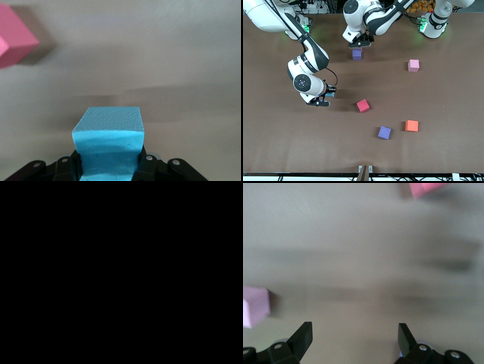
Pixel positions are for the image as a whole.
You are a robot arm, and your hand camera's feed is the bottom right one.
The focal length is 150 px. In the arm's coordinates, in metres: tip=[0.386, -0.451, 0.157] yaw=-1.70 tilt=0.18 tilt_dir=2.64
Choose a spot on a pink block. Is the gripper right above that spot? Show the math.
Pink block: at (254, 305)
Going straight down, the gripper lands at: (364, 284)
Gap right in the image ~ -0.232 m
Gap up in the image ~ -0.033 m
Image right, in the arm's axes = (cos(yaw), sin(yaw)) = (cos(-1.70), sin(-1.70)) = (-0.129, -0.992)
Image up, in the arm's axes = (-sin(yaw), cos(yaw)) = (0.992, -0.129)
Move = gap right * image right + gap up * image up = -0.232 * (-0.129, -0.992) + (-0.033) * (0.992, -0.129) = (-0.003, 0.234) m
Target = tip + move = (0.386, -0.451) + (-0.003, 0.234) = (0.383, -0.217) m
Distance to move = sqrt((-0.003)**2 + 0.234**2) = 0.234 m
Lined up (within 0.02 m)? 0.234 >= 0.02, so no
